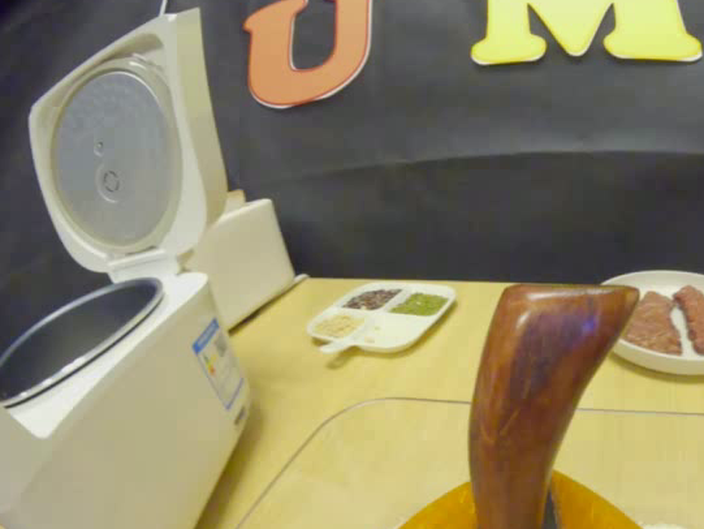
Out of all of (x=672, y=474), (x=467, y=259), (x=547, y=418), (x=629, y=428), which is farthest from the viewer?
(x=467, y=259)

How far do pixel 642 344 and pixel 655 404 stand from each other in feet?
0.274

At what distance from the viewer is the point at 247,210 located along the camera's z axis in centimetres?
64.7

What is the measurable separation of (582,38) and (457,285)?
1.568ft

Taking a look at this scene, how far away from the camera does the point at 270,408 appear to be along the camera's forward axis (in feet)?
1.320

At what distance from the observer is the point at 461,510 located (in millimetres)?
103

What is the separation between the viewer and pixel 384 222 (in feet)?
2.322

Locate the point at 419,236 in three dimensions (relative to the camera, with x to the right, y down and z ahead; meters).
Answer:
(0.110, -0.052, 0.686)

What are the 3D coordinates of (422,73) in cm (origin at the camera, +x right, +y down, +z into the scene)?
(8.3, -35.0, 61.3)

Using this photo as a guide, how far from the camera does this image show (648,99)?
455 mm

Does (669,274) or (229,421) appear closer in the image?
(229,421)

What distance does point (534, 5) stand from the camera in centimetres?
50.3

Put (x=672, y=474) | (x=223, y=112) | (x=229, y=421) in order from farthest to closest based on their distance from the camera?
(x=223, y=112) → (x=229, y=421) → (x=672, y=474)

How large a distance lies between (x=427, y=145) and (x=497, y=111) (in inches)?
4.91

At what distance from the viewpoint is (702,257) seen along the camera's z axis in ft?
1.548

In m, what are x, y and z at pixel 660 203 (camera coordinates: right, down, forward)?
(0.437, -0.118, 0.487)

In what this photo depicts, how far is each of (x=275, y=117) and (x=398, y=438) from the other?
0.672m

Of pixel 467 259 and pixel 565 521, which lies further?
pixel 467 259

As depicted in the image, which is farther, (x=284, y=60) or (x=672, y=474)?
(x=284, y=60)

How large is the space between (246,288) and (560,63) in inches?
23.75

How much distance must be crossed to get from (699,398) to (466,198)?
1.553 ft

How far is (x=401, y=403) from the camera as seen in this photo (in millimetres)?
354

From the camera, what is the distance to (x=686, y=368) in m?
0.262
